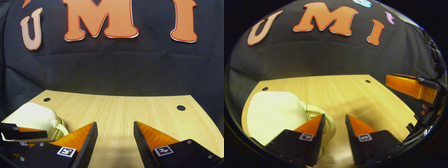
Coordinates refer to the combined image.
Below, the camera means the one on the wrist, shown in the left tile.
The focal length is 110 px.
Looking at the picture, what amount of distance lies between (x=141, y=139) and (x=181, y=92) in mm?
620

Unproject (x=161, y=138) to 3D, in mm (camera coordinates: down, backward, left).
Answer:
(71, -93, -54)

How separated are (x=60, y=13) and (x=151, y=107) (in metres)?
0.769

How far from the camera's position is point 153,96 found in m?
0.615

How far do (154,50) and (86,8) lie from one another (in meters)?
0.401

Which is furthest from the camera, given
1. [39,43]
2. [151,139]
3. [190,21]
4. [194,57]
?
[39,43]

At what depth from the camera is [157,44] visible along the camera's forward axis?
0.418 m

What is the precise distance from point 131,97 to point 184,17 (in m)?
0.602

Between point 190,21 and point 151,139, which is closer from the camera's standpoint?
point 151,139

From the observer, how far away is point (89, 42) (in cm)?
47.0

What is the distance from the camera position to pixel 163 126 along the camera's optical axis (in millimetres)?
388

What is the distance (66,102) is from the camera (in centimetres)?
62.1

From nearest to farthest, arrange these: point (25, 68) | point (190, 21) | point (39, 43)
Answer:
1. point (190, 21)
2. point (39, 43)
3. point (25, 68)

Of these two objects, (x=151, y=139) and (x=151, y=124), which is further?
(x=151, y=124)

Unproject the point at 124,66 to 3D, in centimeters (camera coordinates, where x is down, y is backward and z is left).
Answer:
(-10.2, -51.9, -6.2)

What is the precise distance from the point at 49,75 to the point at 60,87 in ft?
0.427

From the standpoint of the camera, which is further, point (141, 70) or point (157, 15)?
point (141, 70)

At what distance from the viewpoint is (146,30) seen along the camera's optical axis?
39.1 cm

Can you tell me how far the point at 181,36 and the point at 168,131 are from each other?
492mm

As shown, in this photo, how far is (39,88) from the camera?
748 mm

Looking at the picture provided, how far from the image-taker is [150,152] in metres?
0.071

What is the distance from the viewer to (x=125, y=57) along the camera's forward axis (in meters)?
0.487

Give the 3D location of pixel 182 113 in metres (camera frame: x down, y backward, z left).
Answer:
(0.180, -0.442, -0.365)
